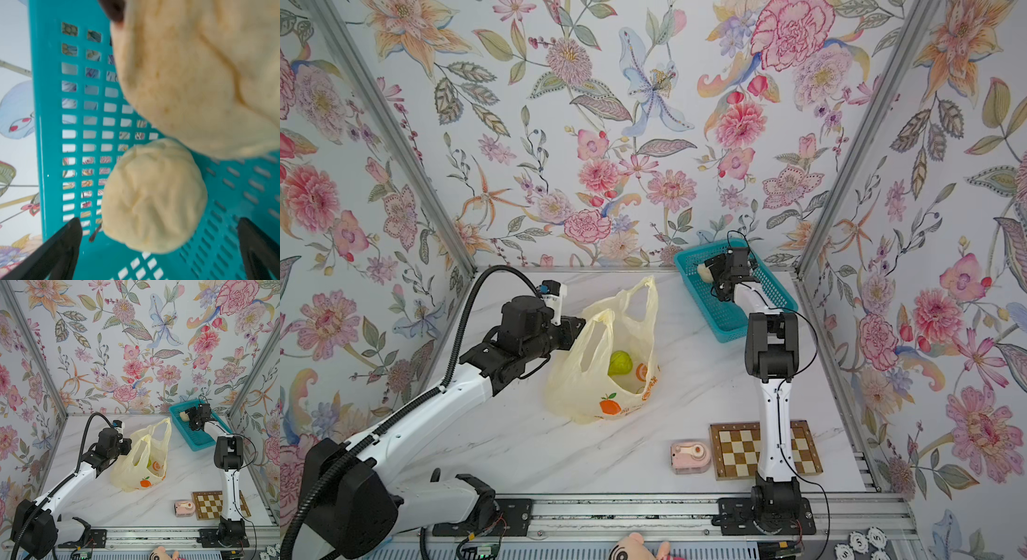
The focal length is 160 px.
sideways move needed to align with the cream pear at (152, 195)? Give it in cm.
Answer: Maybe 0.4 cm left.
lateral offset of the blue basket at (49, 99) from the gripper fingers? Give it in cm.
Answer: 7.3 cm left or so.
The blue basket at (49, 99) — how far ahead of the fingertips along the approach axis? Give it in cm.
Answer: Roughly 4.1 cm ahead of the tips.
